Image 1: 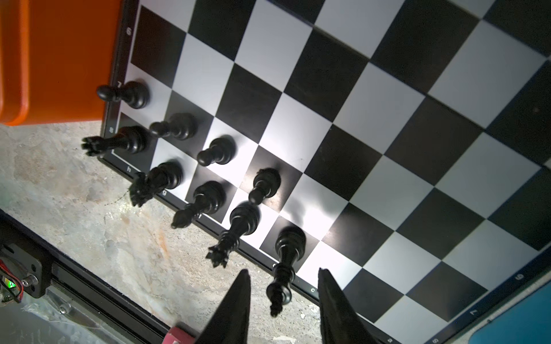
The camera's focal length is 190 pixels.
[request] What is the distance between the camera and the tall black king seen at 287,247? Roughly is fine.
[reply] 12 cm.
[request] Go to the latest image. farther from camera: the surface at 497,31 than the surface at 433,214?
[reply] Nope.
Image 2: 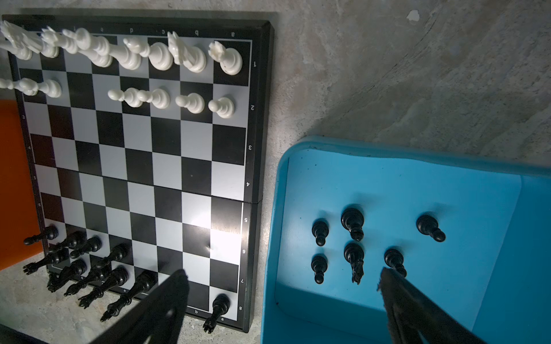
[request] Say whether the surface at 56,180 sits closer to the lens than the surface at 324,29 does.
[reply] Nope.
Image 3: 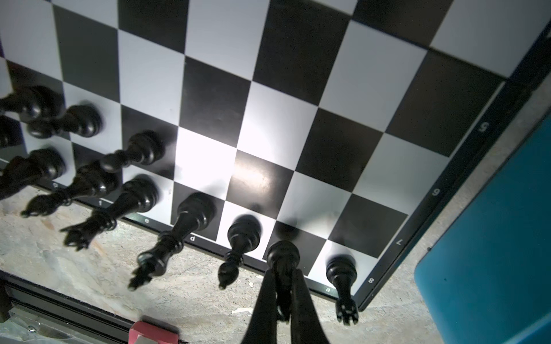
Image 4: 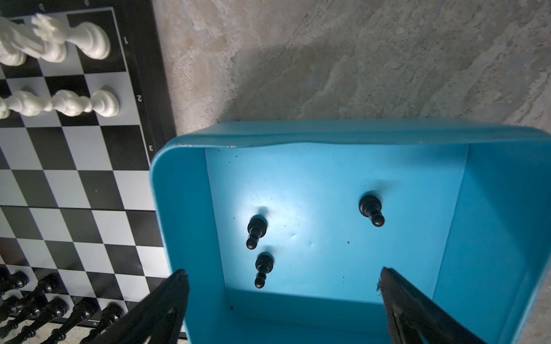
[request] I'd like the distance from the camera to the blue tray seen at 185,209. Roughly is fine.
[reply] 12 cm.
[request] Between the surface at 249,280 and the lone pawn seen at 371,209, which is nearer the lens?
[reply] The lone pawn seen at 371,209.
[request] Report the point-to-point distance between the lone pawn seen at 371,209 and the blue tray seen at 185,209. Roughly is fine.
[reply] 12 cm.
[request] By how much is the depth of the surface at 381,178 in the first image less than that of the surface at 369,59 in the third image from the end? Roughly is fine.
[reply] 5 cm.
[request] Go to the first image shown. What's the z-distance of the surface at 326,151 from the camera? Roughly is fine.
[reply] 11 cm.
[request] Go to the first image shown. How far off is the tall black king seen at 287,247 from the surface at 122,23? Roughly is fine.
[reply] 16 cm.
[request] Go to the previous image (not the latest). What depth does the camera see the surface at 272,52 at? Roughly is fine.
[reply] 8 cm.
